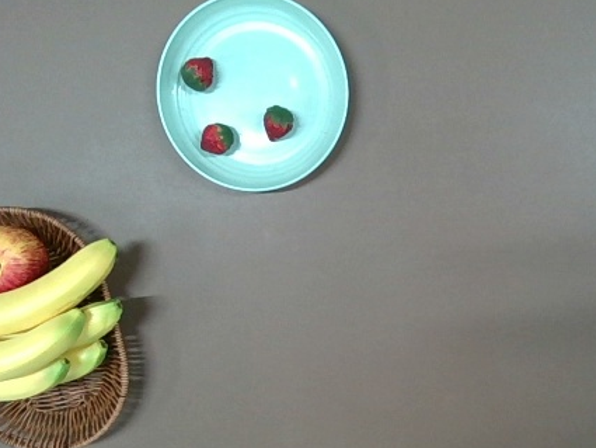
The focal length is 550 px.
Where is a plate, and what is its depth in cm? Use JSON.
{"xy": [274, 52], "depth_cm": 56.7}
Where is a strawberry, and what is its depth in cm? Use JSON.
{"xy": [276, 120], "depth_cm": 55.4}
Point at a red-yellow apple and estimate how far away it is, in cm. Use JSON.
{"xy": [2, 257], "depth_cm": 53.8}
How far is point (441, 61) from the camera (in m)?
0.57
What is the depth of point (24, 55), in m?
0.57
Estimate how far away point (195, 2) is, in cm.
56.4
